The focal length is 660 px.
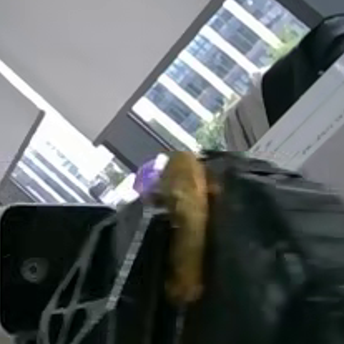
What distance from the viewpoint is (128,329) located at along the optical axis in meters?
0.094

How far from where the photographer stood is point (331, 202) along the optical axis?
0.082 metres

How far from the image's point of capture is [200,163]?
93 mm

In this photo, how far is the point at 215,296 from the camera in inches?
3.46

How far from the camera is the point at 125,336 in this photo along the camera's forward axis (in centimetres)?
9.5

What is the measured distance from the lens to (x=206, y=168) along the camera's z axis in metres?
0.093

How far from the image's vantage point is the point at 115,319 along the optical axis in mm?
94

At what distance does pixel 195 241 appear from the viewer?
90 mm
